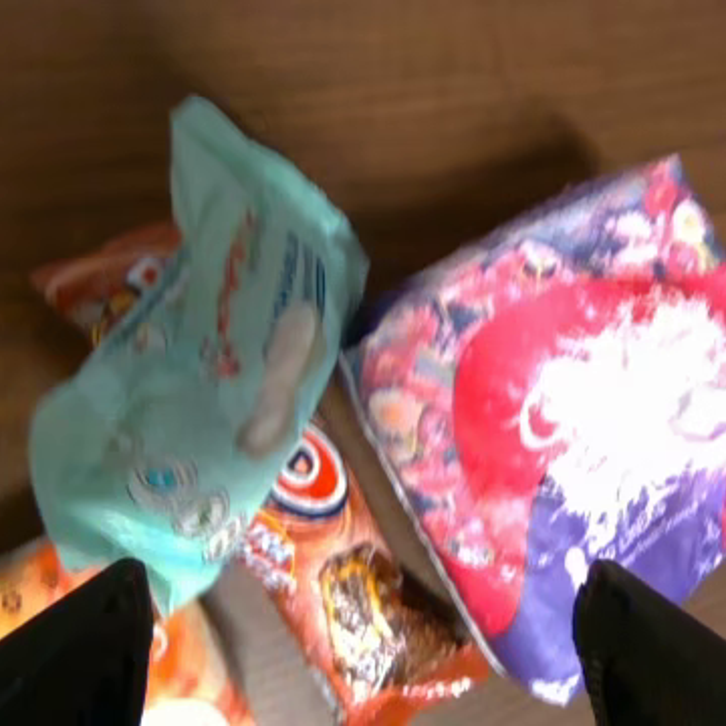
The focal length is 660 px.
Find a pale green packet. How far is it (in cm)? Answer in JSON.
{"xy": [168, 430], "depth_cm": 14.6}
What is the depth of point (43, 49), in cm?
19.6
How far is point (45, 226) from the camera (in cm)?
19.3
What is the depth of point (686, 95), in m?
0.275
